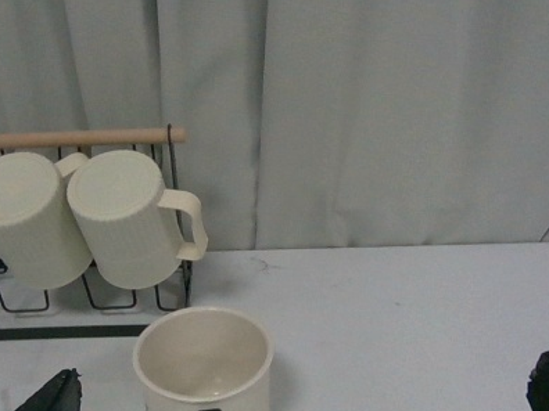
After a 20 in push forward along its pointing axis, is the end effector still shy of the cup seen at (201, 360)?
No
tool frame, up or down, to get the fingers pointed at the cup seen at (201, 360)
Down
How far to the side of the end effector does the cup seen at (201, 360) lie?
3.7 cm left
